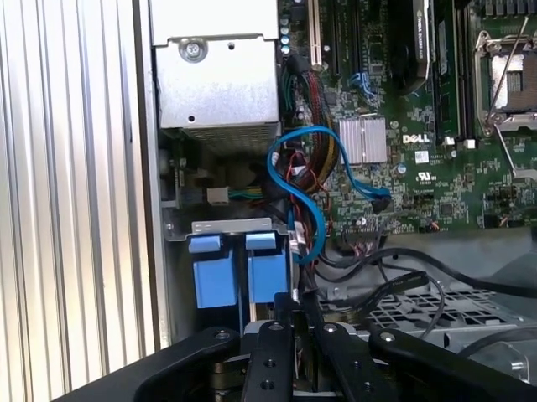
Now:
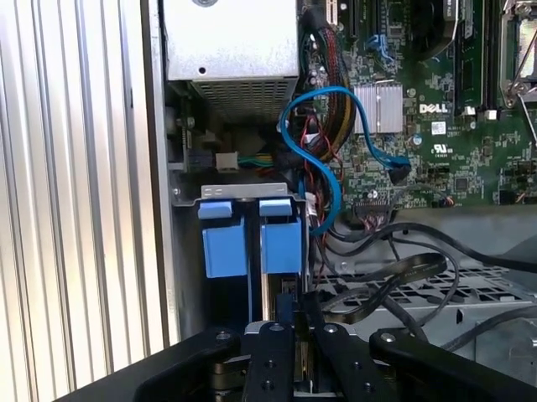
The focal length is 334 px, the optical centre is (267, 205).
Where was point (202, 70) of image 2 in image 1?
[191, 119]
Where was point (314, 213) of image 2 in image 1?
[303, 241]
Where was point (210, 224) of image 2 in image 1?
[200, 257]
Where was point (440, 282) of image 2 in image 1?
[428, 306]
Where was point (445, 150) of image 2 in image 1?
[429, 177]
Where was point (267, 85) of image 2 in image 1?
[251, 129]
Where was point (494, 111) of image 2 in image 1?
[473, 141]
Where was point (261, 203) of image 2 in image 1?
[247, 237]
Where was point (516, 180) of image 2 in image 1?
[499, 205]
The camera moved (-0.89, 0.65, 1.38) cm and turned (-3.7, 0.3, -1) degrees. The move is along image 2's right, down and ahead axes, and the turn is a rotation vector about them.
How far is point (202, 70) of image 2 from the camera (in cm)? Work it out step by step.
Same point in image 1: (191, 119)
Lens distortion: small
With the camera's turn undone = (191, 119) rotated by (3.7, -0.3, 1) degrees = (189, 94)
Shift in y = 94 − 70 = 24 px
Pixels from centre = 94 − 205 = -111 px
Depth = (focal length × move down − pixels from centre × move ahead) ÷ shift = (334 × 0.65 − (-111) × 1.38) ÷ 24 = (217.1 − (-153.18)) ÷ 24 = 370.28 ÷ 24 = 15.4 cm
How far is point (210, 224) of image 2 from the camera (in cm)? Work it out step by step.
Same point in image 1: (200, 257)
Lens distortion: small
With the camera's turn undone = (200, 257) rotated by (3.7, -0.3, 1) degrees = (198, 234)
Shift in x = 198 − 210 = -12 px
Pixels from centre = 198 − 267 = -69 px
Depth = (focal length × move right − pixels from centre × move ahead) ÷ shift = (334 × (-0.89) − (-69) × 1.38) ÷ (-12) = (-297.26 − (-95.22)) ÷ (-12) = -202.04 ÷ (-12) = 16.8 cm
